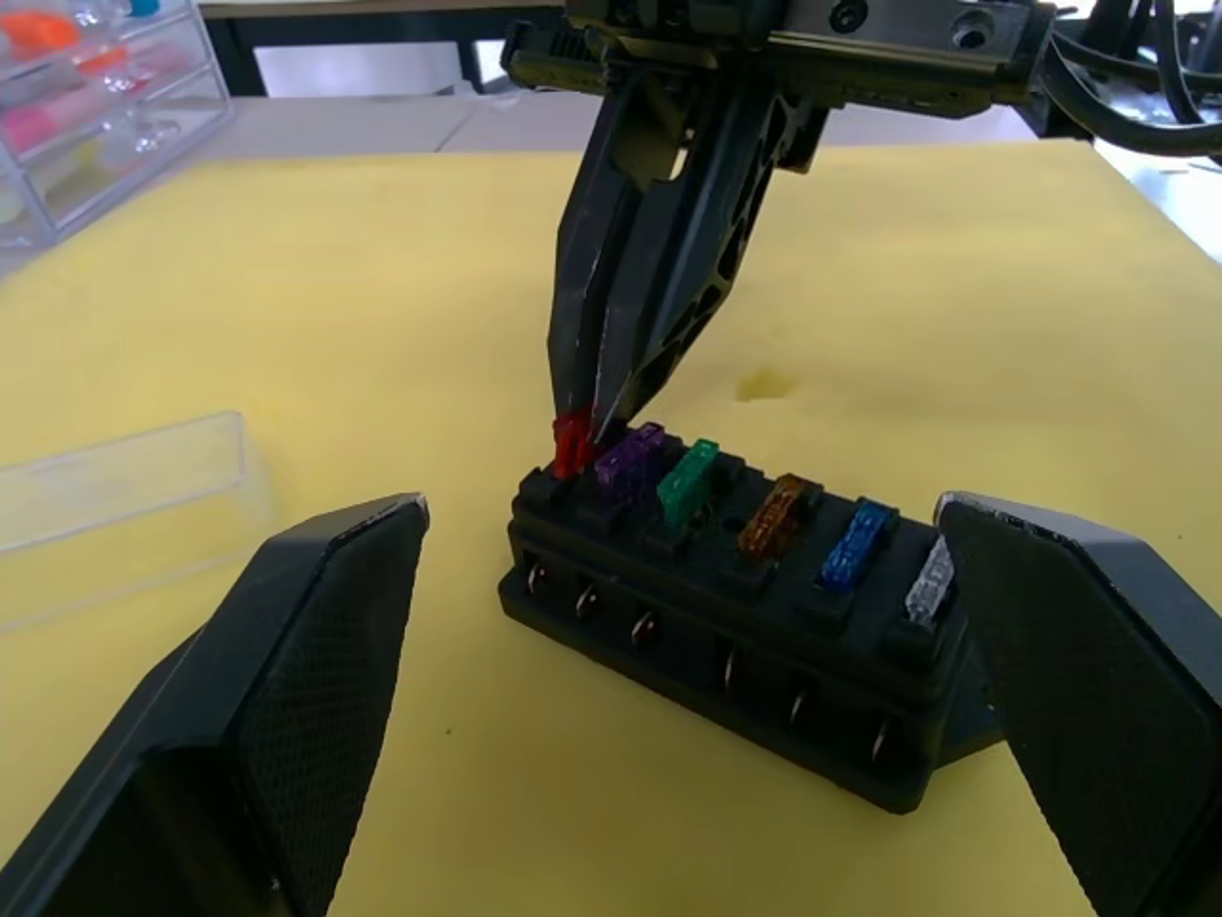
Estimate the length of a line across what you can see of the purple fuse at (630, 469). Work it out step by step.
Actual size ≈ 1.7 cm
Edge pixels: (601, 492), (661, 445)
Size in the image = √((661 − 601)² + (492 − 445)²) = 76 px
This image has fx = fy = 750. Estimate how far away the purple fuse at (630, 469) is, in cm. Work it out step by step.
Depth = focal length × actual size ÷ size in the image = 750 × 1.7 ÷ 76 = 16.8 cm
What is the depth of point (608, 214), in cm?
14.9
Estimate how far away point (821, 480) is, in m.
0.204
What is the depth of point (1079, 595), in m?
0.072
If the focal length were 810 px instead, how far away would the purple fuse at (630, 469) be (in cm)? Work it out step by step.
Depth = focal length × actual size ÷ size in the image = 810 × 1.7 ÷ 76 = 18.1 cm
